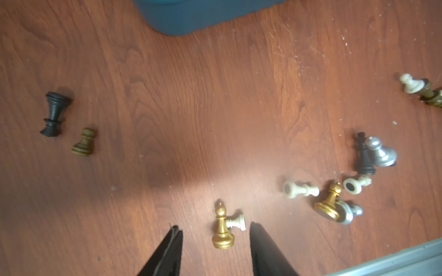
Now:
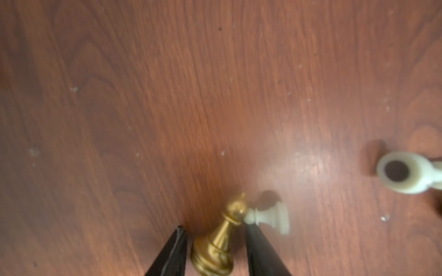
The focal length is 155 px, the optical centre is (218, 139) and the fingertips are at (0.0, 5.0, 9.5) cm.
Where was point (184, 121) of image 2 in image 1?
[194, 169]
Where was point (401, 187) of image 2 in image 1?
[288, 196]
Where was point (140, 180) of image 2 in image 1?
[170, 200]
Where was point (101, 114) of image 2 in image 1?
[153, 167]
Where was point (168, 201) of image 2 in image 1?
[184, 211]
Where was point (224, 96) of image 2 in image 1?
[213, 157]
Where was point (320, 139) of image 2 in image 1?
[256, 175]
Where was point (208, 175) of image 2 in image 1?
[206, 195]
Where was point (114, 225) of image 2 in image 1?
[153, 227]
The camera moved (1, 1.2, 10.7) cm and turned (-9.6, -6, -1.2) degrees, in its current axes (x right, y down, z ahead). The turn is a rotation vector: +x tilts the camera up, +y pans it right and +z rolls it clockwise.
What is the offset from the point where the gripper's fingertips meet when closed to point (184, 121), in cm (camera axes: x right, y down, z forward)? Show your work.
Match in image 1: (194, 169)
Lens distortion: small
With the camera's turn undone = (194, 169) rotated by (9.6, 6, 1.2) degrees = (210, 142)
Parallax in x = 210 − 184 = 26 px
Pixels from centre = 210 − 218 = -8 px
Depth = (focal length × move right − pixels from centre × move ahead) ÷ parallax = (155 × 1 − (-8) × 10.7) ÷ 26 = (155 − (-85.6)) ÷ 26 = 240.6 ÷ 26 = 9.3 cm
Right of the camera = (x − centre x) × depth ÷ focal length = (184 − 218) × 9.3 ÷ 155 = -2.0 cm
Down from the camera = (y − centre y) × depth ÷ focal length = (121 − 139) × 9.3 ÷ 155 = -1.1 cm
From the fingertips = (right, down, depth) − fingertips = (-2.0, -1.1, 9.3) − (0.0, 5.0, 9.5) = (-2.0, -6.1, -0.2) cm
Between the fingers? no
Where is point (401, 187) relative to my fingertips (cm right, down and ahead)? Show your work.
Match in image 1: (288, 196)
Lens distortion: small
With the camera's turn undone = (288, 196) rotated by (9.6, 6, 1.2) degrees = (304, 172)
Parallax in x = 304 − 401 = -97 px
Pixels from centre = 304 − 218 = 86 px
Depth = (focal length × move right − pixels from centre × move ahead) ÷ parallax = (155 × 1 − 86 × 10.7) ÷ (-97) = (155 − 920.2) ÷ (-97) = -765.2 ÷ (-97) = 7.9 cm
Right of the camera ≈ 9.4 cm
Down from the camera ≈ 2.3 cm
From the fingertips = (right, down, depth) − fingertips = (9.4, 2.3, 7.9) − (0.0, 5.0, 9.5) = (9.4, -2.7, -1.6) cm
Between the fingers? no
